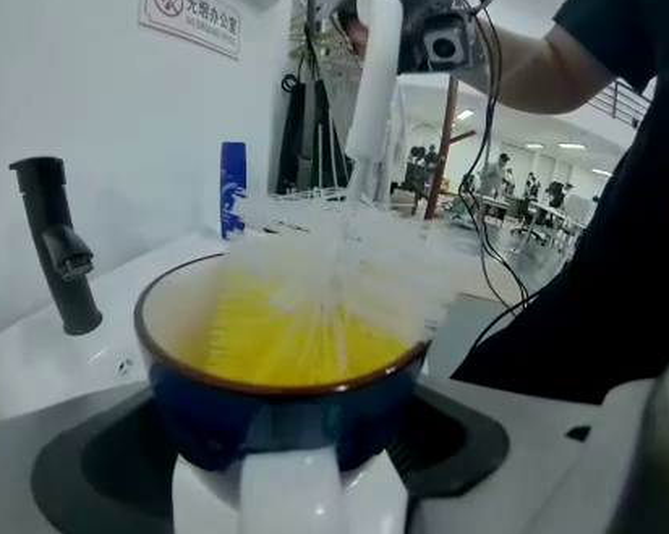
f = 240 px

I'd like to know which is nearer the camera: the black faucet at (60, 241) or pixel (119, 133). The black faucet at (60, 241).
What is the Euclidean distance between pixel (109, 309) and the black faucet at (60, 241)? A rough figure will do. Around 14cm.
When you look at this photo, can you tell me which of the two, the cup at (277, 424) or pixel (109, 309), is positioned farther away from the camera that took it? Pixel (109, 309).
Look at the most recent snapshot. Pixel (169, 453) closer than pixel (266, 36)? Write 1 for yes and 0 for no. 1
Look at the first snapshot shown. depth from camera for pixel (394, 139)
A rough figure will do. Around 113cm.
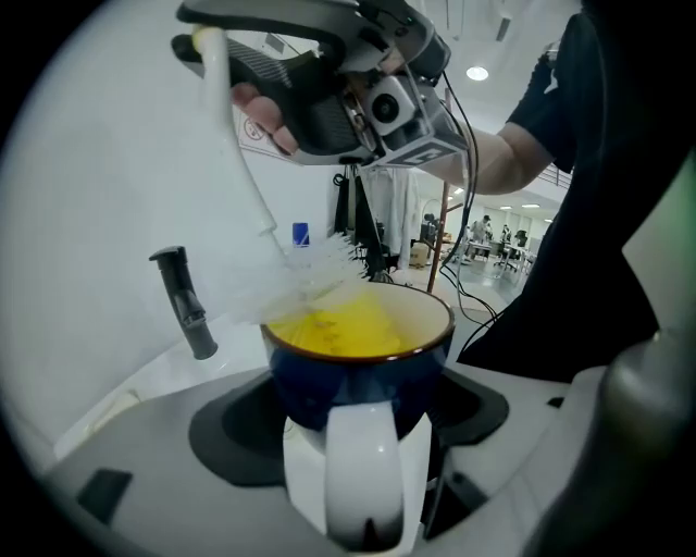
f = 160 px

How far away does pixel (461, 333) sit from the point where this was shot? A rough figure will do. Around 129cm.
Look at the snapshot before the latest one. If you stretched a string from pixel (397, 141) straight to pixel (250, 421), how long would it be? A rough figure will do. Around 132cm.
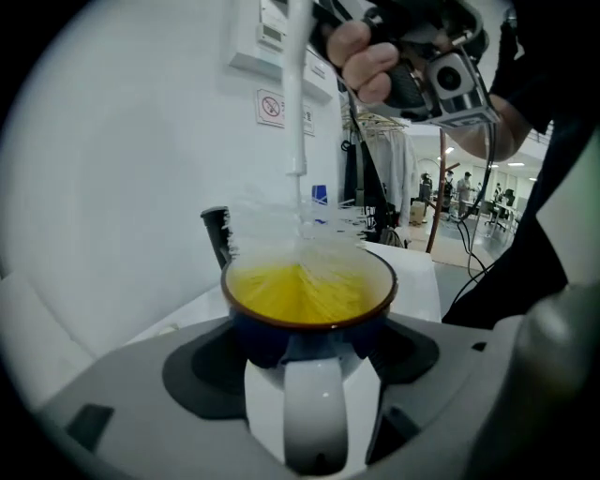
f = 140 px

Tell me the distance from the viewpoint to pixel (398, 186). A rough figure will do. Around 94cm.
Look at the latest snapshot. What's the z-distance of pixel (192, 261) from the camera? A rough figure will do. Around 26cm.
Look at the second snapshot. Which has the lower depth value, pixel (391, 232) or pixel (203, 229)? Pixel (203, 229).
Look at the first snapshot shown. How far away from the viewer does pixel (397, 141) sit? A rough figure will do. Around 115cm.
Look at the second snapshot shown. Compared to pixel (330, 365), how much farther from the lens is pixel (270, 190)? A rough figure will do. Around 34cm.
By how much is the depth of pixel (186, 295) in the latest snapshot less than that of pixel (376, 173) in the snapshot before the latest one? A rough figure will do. 80cm.
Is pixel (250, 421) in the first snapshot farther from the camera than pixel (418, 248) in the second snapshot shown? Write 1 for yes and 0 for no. 0
